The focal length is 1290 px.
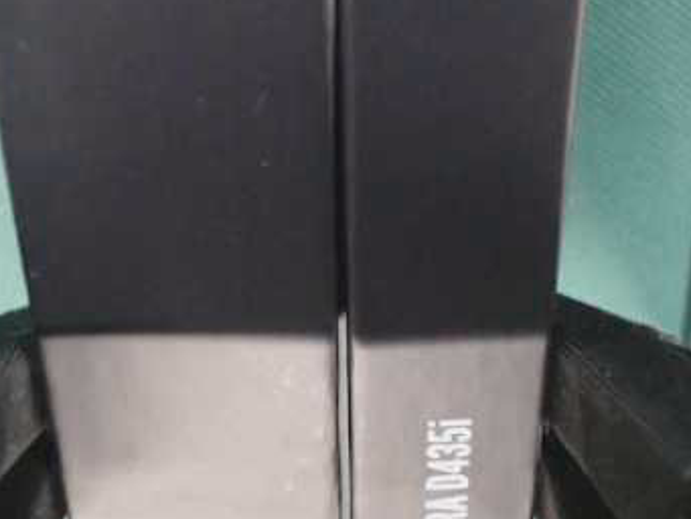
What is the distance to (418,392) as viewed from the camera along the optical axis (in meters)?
0.135

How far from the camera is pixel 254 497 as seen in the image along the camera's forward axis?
0.142 metres

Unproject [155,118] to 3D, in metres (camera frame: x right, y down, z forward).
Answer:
(-0.017, -0.013, 0.117)

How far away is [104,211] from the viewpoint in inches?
4.82

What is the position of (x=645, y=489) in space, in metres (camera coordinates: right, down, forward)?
(0.028, 0.022, 0.123)

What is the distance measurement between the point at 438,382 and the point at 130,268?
3.4cm

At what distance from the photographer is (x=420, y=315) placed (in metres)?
0.130

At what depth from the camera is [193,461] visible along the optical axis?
0.139 m

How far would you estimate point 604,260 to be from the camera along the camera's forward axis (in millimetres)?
242

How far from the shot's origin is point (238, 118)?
0.385 ft

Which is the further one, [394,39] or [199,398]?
[199,398]

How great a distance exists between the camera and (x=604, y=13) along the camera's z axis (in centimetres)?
21.6

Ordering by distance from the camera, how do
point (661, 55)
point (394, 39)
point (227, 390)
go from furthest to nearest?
1. point (661, 55)
2. point (227, 390)
3. point (394, 39)

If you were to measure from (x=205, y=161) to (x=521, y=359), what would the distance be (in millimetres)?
39

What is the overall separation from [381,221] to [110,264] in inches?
1.06

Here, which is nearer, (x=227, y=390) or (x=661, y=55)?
(x=227, y=390)

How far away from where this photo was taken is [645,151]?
230 millimetres

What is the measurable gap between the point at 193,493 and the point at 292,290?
2.9 cm

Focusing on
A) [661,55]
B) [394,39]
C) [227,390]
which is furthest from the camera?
[661,55]

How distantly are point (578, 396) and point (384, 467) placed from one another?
22 millimetres

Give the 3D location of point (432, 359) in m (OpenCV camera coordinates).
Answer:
(0.009, 0.010, 0.133)

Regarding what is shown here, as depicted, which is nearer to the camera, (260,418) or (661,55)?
(260,418)
